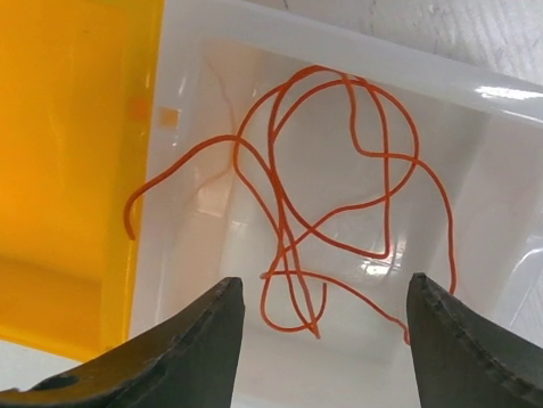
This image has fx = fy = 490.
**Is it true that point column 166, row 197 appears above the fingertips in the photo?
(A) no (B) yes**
(B) yes

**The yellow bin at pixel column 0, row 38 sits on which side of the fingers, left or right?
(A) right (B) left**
(B) left

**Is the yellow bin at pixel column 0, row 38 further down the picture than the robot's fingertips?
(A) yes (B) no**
(B) no

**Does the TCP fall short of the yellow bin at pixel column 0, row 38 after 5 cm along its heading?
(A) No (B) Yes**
(B) Yes

